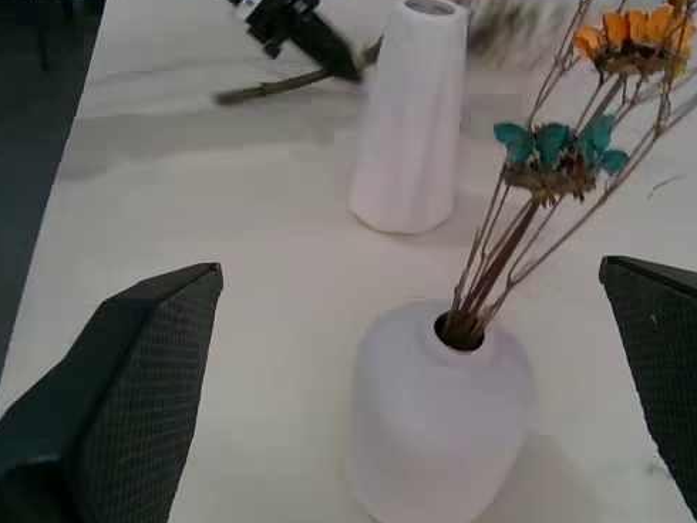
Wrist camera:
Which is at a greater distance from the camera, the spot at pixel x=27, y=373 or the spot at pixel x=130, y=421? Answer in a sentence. Given the spot at pixel x=27, y=373 and the spot at pixel x=130, y=421, the farther one from the lens is the spot at pixel x=27, y=373.
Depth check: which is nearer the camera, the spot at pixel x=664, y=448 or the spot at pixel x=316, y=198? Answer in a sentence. Checking the spot at pixel x=664, y=448 against the spot at pixel x=316, y=198, the one with less depth is the spot at pixel x=664, y=448.
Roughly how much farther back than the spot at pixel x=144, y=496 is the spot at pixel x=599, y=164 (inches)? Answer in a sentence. The depth offset of the spot at pixel x=599, y=164 relative to the spot at pixel x=144, y=496 is 3.6 inches.
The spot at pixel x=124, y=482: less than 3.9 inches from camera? yes
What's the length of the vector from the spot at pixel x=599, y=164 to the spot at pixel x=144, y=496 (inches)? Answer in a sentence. The direct distance between the spot at pixel x=599, y=164 and the spot at pixel x=144, y=496 works out to 5.8 inches.
